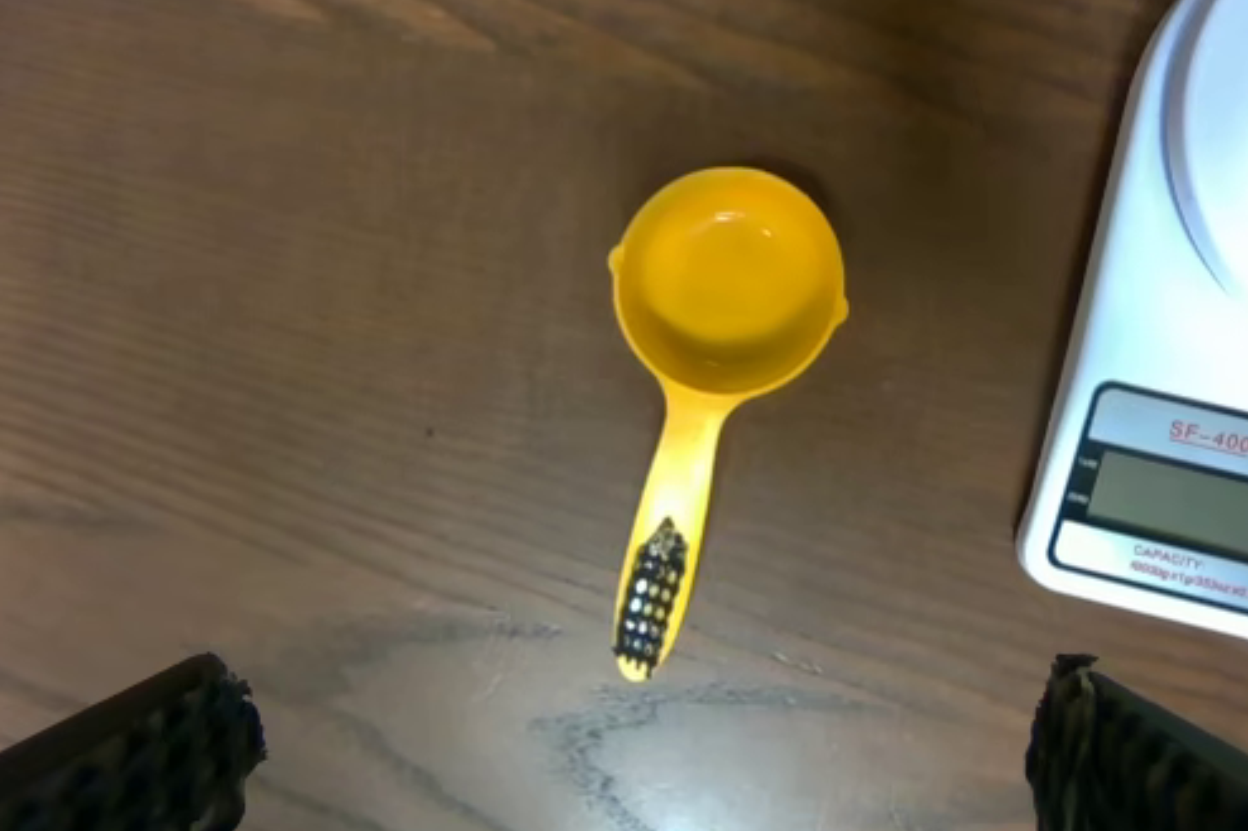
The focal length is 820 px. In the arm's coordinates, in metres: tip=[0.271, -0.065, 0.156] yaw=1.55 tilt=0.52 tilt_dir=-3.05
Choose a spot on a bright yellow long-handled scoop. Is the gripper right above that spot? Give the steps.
Bright yellow long-handled scoop: at (706, 354)
Where the gripper would land: (679, 573)
Error right in the image ~ 0.008 m
Error up in the image ~ 0.067 m
Image right, in the arm's axes = (cos(yaw), sin(yaw)) = (cos(1.55), sin(1.55)) = (0.021, 1.000)
Image up, in the arm's axes = (-sin(yaw), cos(yaw)) = (-1.000, 0.021)
Move = error right * image right + error up * image up = 0.008 * (0.021, 1.000) + 0.067 * (-1.000, 0.021) = (-0.067, 0.009) m
Goal = tip + move = (0.271, -0.065) + (-0.067, 0.009) = (0.204, -0.056) m
Distance to move = sqrt((-0.067)**2 + 0.009**2) = 0.068 m
Lined up (within 0.02 m)? 0.068 >= 0.02, so no
